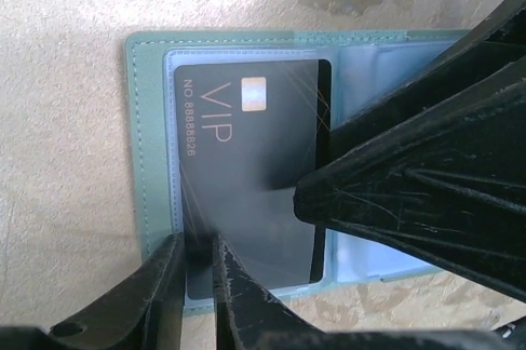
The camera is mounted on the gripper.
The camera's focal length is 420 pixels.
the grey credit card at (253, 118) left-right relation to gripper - right
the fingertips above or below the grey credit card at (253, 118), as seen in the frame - below
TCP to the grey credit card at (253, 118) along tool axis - 3.4 cm
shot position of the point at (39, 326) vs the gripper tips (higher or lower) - lower
